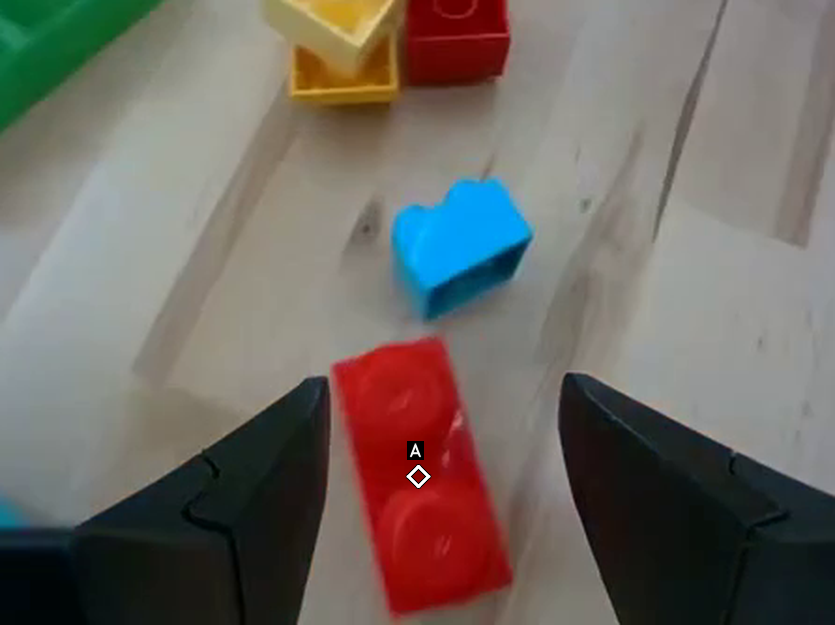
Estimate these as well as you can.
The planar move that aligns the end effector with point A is 0.5 centimeters to the left and 3.0 centimeters down.
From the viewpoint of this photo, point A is 13.7 centimeters away.
